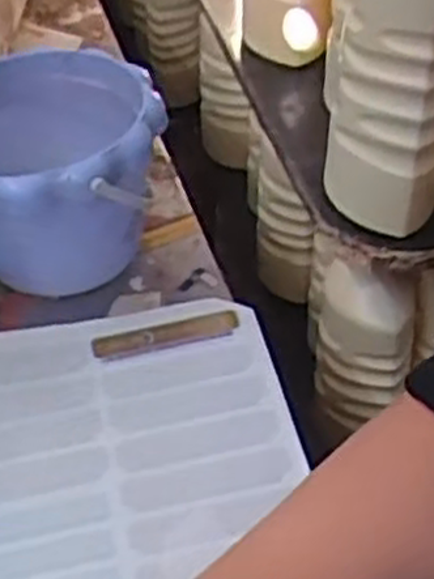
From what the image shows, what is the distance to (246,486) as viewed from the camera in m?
0.53

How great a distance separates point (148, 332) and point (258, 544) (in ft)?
0.93

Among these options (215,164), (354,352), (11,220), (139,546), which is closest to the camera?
(139,546)

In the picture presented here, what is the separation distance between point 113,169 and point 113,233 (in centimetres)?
6.2

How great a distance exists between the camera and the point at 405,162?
0.60 m

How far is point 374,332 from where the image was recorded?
729mm

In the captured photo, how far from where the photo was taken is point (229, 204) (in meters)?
1.22

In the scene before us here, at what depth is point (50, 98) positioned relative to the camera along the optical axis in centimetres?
68.9

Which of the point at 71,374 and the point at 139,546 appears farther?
the point at 71,374

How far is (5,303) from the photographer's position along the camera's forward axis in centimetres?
66.2

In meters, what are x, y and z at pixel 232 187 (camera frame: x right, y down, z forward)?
(0.019, -0.125, 1.225)

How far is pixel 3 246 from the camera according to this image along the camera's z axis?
61.6 centimetres

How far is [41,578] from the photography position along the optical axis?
1.630ft

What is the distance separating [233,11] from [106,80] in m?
0.33

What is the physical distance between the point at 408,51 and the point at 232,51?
34.3cm

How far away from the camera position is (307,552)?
0.34 m

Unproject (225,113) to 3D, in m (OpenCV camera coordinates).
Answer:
(0.011, -0.205, 1.162)

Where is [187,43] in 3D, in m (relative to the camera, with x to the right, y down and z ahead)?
(-0.038, -0.319, 1.307)

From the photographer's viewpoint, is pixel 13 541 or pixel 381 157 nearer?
pixel 13 541

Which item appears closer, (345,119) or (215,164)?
(345,119)

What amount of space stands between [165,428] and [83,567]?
10.1 cm

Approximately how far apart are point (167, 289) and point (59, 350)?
88 millimetres

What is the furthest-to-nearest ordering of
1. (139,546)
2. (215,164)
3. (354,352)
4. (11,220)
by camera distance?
(215,164) → (354,352) → (11,220) → (139,546)
